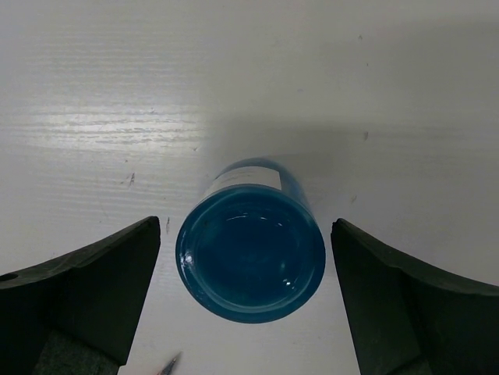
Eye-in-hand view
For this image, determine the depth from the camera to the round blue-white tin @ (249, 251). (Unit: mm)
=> 129
